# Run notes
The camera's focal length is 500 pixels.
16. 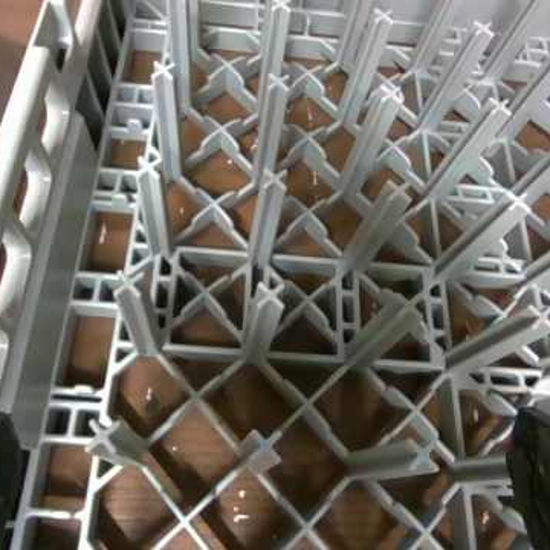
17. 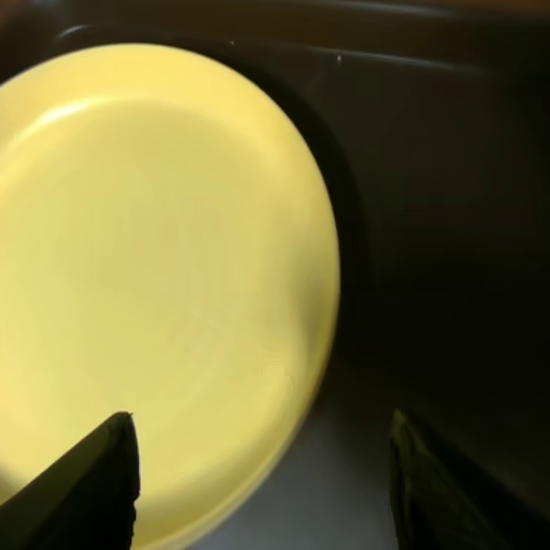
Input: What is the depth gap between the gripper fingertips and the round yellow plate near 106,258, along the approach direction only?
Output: approximately 10.4cm
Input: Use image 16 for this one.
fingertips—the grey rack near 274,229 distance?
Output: approximately 14.8cm
